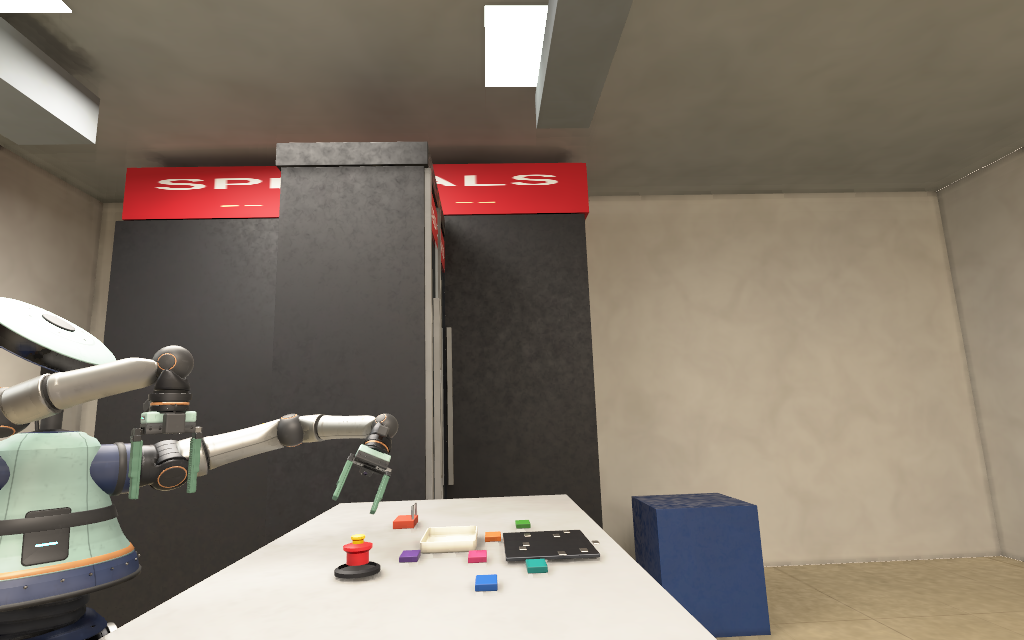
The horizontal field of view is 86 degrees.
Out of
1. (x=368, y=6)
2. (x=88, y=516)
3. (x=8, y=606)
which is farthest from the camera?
(x=368, y=6)

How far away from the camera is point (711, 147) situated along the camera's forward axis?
412.9cm

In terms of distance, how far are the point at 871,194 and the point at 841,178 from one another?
1.876 ft

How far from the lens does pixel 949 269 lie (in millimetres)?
4983

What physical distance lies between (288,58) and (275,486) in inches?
87.54

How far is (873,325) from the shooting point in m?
4.86

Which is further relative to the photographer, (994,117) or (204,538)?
(994,117)

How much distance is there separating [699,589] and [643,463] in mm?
1476

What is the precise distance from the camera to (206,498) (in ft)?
11.27

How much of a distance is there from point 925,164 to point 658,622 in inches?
205.27

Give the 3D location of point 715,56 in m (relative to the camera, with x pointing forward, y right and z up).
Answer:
(3.075, 1.137, 1.473)

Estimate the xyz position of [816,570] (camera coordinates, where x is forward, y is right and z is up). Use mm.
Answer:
(4309, 2385, -1962)

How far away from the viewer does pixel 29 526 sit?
42.99 inches

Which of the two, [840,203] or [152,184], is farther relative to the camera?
[840,203]

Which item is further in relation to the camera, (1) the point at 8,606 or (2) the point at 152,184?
(2) the point at 152,184

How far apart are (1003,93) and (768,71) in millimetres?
1683

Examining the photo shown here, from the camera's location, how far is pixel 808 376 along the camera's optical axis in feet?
15.59

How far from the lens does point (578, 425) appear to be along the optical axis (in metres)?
3.61

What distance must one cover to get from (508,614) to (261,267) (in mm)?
3411

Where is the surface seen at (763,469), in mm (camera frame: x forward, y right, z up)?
(4595, 2101, -1249)

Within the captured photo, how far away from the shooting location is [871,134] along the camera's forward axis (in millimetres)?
4012

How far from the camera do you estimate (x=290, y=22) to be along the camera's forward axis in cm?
271.0

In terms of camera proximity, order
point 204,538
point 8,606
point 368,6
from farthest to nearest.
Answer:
point 204,538, point 368,6, point 8,606
